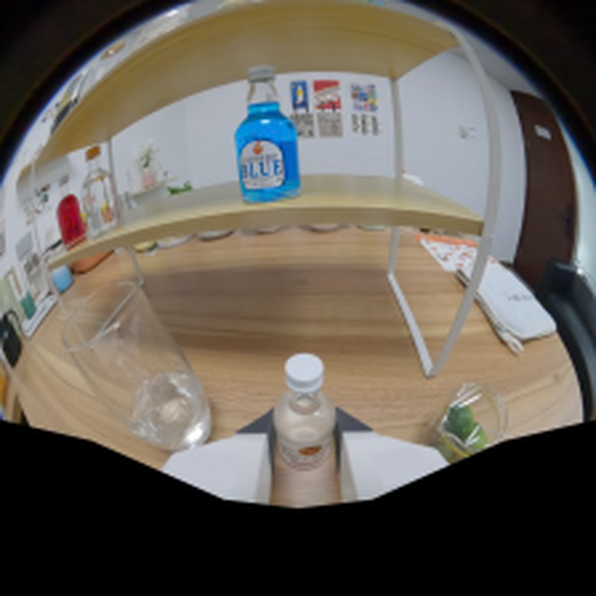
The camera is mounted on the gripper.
Does the small white-capped bottle @ (304, 424) appear closer to the camera than the worktop @ (286, 312) in this picture? Answer in JSON.
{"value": true}
Looking at this photo, is pixel (150, 208) or pixel (432, 286) farther from where the picture was taken? Answer in JSON.
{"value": "pixel (432, 286)"}
Find the depth of pixel (224, 411). Report lengths in inches. Answer in JSON.
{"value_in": 7.3}
Which one is closer to the lens, pixel (160, 278) or pixel (206, 325), in this image? Answer in JSON.
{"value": "pixel (206, 325)"}
How far is the worktop @ (286, 312) away from pixel (160, 278)? Report lengths in inches. Answer in JSON.
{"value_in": 11.6}
